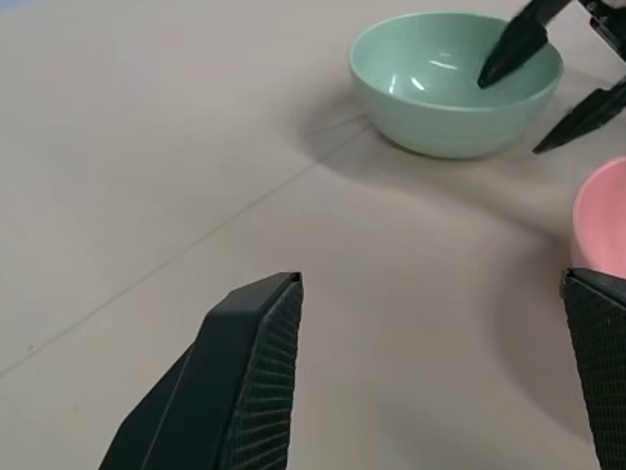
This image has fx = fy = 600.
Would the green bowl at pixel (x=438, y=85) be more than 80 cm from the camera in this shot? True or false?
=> False
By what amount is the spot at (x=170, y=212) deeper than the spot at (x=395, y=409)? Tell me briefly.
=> Close to 11.2 cm.
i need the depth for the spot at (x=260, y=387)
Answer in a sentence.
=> Its depth is about 7.3 cm.
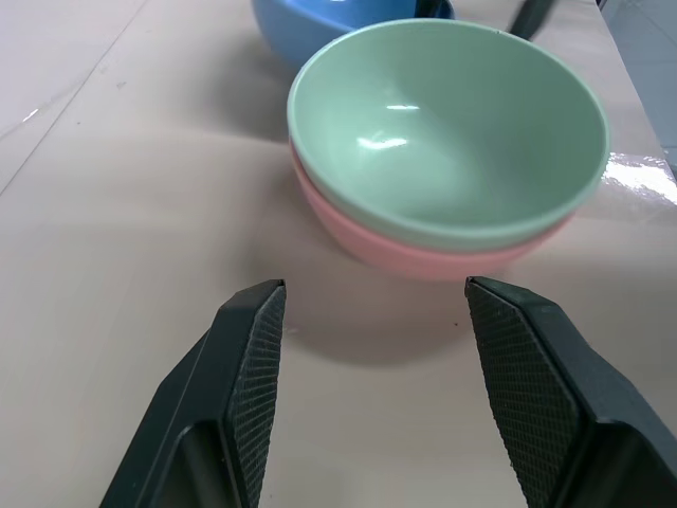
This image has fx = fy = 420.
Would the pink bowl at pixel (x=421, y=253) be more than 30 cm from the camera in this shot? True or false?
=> False
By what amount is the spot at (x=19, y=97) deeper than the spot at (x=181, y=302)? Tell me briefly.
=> Close to 7.6 cm.
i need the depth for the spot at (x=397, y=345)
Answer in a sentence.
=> Its depth is about 18.7 cm.
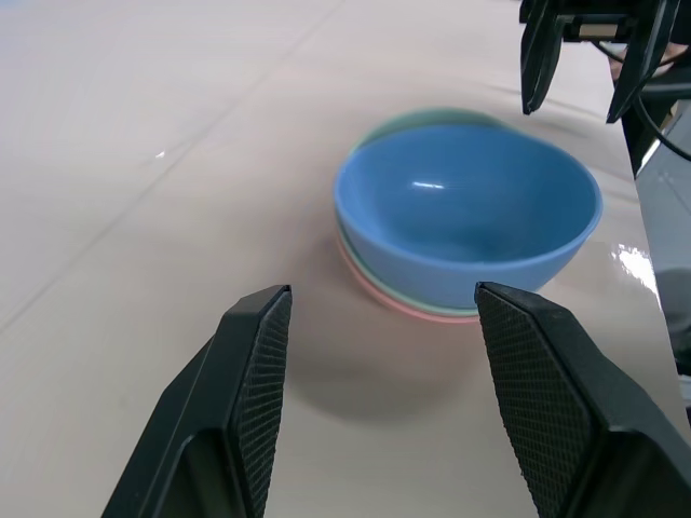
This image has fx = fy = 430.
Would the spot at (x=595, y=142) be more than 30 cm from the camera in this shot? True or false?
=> True
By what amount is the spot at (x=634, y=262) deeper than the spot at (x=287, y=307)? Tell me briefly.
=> Close to 21.1 cm.
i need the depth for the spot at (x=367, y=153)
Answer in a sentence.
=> Its depth is about 26.9 cm.
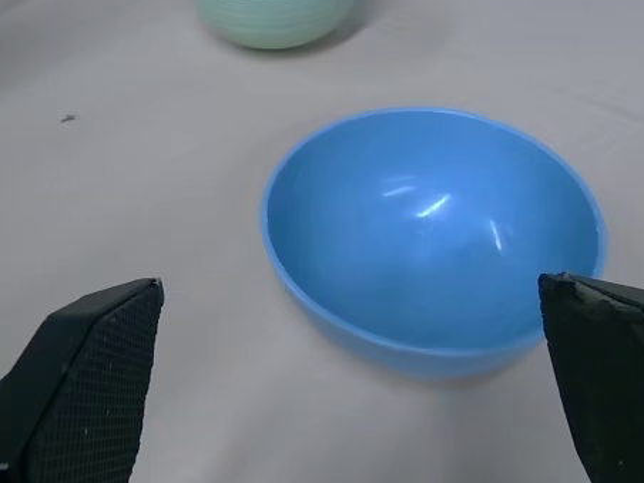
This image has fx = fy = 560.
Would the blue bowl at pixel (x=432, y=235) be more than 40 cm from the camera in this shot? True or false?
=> False
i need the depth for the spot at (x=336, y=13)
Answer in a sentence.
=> Its depth is about 37.4 cm.
